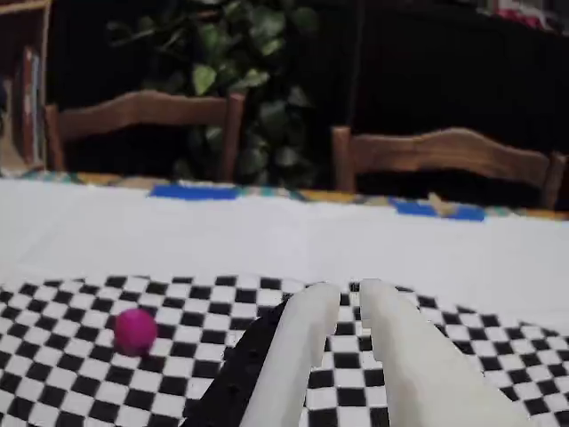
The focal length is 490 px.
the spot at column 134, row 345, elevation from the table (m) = 0.019
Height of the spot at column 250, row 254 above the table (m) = 0.000
